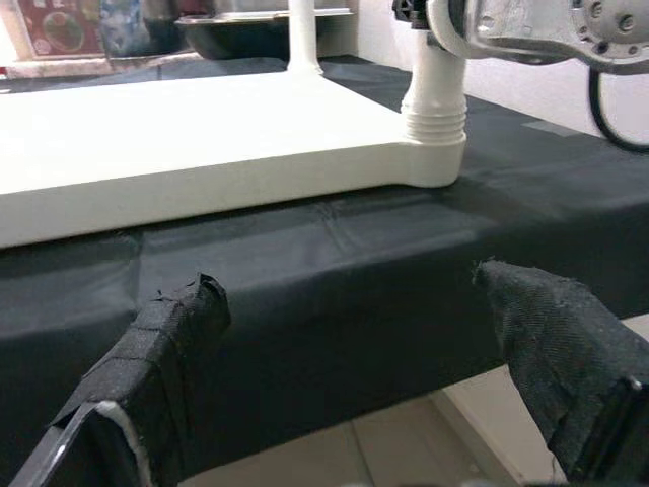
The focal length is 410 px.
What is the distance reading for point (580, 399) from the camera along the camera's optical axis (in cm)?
7.0

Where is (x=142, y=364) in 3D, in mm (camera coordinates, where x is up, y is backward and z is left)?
(-19, -66, 30)

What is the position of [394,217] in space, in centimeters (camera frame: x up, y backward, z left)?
(1.7, -27.3, -4.3)

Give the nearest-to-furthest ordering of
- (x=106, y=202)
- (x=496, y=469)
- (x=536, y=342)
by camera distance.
(x=536, y=342)
(x=106, y=202)
(x=496, y=469)

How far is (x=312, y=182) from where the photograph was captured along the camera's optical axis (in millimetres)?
295

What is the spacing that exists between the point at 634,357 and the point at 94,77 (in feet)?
3.005

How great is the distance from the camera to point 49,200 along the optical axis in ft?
0.817

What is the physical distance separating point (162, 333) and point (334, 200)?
23.2 centimetres

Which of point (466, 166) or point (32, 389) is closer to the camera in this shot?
point (32, 389)

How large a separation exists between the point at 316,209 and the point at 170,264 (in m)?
0.103

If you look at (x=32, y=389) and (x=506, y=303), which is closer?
(x=506, y=303)

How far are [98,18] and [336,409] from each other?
1159 mm

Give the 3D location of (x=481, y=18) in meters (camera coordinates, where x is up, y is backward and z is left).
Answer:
(0.124, -0.226, -0.083)

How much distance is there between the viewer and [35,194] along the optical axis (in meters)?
0.245

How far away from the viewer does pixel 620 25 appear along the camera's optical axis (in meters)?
0.183

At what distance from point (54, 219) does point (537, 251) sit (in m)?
0.307

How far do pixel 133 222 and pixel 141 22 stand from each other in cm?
100.5

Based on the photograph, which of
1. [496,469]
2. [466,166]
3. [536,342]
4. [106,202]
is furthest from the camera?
[496,469]

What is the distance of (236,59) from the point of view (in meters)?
0.845

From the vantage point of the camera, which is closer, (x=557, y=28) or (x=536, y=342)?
(x=536, y=342)

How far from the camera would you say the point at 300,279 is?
0.720ft

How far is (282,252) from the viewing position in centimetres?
24.0

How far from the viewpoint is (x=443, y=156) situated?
0.995 feet
